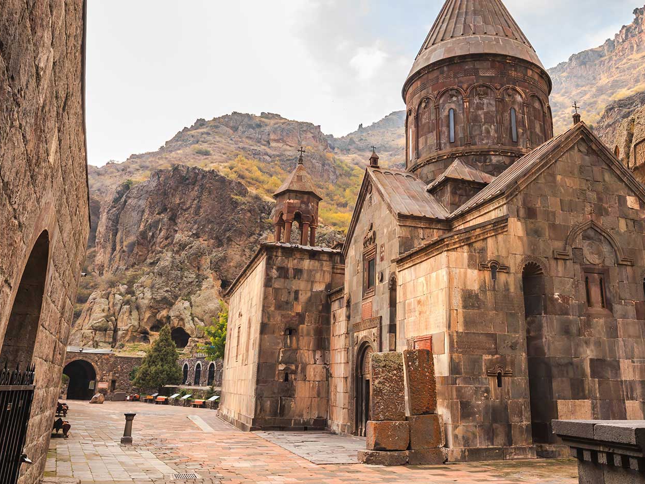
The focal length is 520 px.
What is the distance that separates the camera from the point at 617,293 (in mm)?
9725

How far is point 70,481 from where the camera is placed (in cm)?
624

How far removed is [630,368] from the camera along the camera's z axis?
365 inches

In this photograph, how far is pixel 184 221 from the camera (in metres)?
47.7

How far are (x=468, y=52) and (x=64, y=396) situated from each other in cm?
2889

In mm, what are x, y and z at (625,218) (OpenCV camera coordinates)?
(6290, -487, 10303)

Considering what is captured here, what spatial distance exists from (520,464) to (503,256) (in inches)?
137

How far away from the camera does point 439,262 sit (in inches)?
356

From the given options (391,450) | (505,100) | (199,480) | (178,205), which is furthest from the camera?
(178,205)

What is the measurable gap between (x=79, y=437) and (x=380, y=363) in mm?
6843

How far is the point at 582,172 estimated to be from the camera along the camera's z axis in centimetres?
1034

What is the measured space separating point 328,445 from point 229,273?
34.9m

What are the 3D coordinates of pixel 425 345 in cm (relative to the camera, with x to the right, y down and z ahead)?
(184, 182, 911)

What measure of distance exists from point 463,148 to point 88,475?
1209cm

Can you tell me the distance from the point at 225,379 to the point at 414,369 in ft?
42.2

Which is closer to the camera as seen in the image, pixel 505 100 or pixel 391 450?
pixel 391 450

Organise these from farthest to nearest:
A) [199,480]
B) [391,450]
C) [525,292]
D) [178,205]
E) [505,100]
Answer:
[178,205] → [505,100] → [525,292] → [391,450] → [199,480]

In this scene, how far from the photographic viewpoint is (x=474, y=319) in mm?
8759

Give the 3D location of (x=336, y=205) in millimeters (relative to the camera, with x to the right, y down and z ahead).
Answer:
(2136, -5204, 74074)

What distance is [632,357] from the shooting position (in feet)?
30.7

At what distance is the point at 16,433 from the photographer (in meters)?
3.68

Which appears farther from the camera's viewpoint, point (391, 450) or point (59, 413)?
point (59, 413)

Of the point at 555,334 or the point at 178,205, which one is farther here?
the point at 178,205
